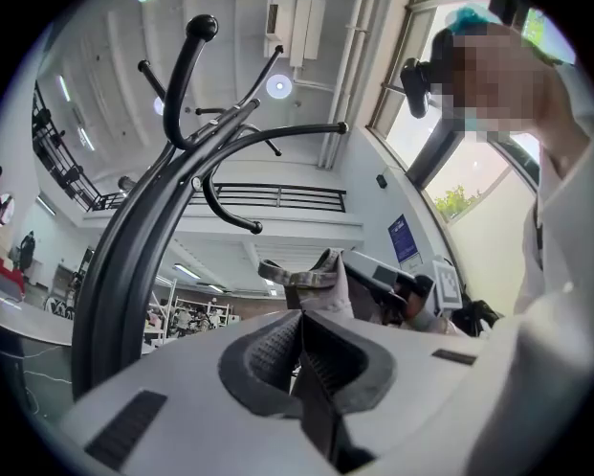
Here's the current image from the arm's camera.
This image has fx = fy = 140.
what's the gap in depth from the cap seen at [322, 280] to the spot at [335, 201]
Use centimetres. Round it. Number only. 282
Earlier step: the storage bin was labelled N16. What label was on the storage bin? The storage bin was labelled N16.
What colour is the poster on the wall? Dark blue or purple
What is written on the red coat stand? The coat stand is black, with no visible writing.
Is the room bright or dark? Bright
